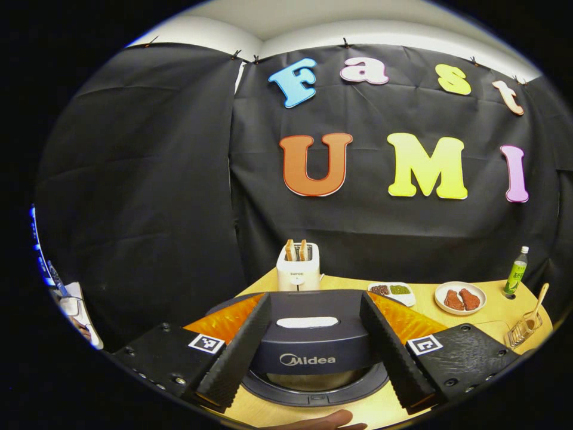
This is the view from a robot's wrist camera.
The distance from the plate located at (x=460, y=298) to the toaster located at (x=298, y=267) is 54.3 centimeters.
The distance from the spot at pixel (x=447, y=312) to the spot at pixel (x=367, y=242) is 42.7 centimeters.
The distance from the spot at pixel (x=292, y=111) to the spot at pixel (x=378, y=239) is 73.7 centimeters.
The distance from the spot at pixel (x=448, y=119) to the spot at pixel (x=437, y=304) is 80.5 centimeters.
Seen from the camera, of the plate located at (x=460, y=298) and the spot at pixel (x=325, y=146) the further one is the spot at pixel (x=325, y=146).
